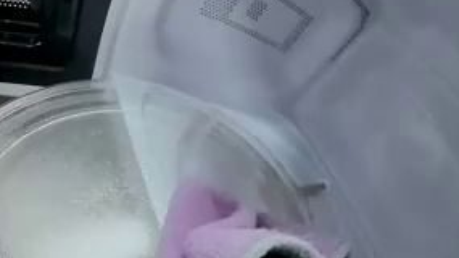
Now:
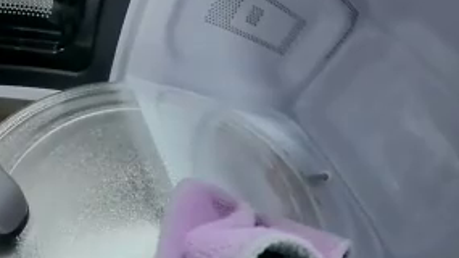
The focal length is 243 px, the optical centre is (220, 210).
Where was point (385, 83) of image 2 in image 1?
[392, 89]
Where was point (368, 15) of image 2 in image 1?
[379, 15]
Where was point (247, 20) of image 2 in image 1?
[247, 13]
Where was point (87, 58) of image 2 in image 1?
[68, 53]
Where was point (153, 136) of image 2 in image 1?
[135, 143]
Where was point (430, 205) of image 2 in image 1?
[431, 223]
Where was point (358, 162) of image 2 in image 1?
[358, 171]
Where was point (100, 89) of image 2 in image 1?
[82, 88]
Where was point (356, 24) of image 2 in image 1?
[366, 25]
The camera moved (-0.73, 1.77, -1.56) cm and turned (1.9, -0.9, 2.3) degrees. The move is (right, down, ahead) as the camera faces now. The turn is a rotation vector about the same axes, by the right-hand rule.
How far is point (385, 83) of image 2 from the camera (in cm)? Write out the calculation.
In image 1: (392, 89)
Lens distortion: too large to triangulate
Depth ≈ 25.4 cm
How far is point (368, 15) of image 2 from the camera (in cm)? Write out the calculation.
In image 1: (379, 15)
Lens distortion: too large to triangulate
Depth ≈ 22.7 cm
